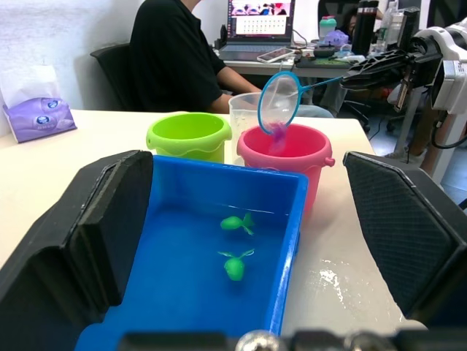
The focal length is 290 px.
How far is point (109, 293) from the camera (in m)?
0.068
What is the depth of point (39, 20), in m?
0.743
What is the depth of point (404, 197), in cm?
6.8
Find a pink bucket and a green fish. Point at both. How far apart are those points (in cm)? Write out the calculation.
Pink bucket: at (307, 159), depth ≈ 31.9 cm
Green fish: at (230, 223), depth ≈ 33.0 cm
Difference across the image ≈ 11.2 cm
Depth difference = 33.0 - 31.9 = 1.1 cm
Straight-line distance = √(difference across the image² + depth difference²) = √(11.2² + 1.1²) = 11.3 cm
